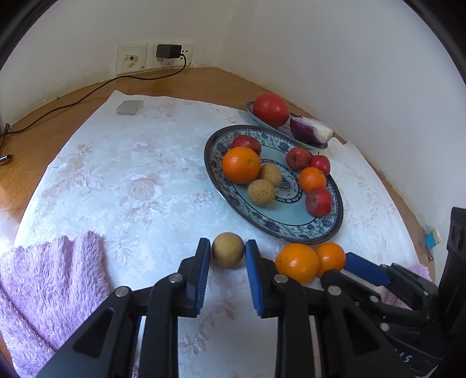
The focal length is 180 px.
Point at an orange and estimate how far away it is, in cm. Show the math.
Position in the image: (240, 163)
Edge pixels: (222, 165), (260, 165)
Size in pixels = 260 − 222 = 38 px
Physical size ≈ 3.4 cm
Depth = focal length × physical size / size in pixels = 180 × 3.4 / 38 = 16.1 cm
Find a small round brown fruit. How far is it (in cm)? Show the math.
Position in the image: (227, 246)
Edge pixels: (220, 265), (235, 233)
Size in pixels = √((235 − 220)² + (265 − 233)²) = 35 px
Physical size ≈ 2.4 cm
Depth = focal length × physical size / size in pixels = 180 × 2.4 / 35 = 12.3 cm
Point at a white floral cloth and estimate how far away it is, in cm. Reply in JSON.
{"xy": [130, 179], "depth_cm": 14.7}
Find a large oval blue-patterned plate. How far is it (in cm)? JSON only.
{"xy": [285, 218], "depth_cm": 16.4}
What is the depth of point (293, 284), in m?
0.07
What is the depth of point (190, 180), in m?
0.17
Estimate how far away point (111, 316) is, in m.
0.05
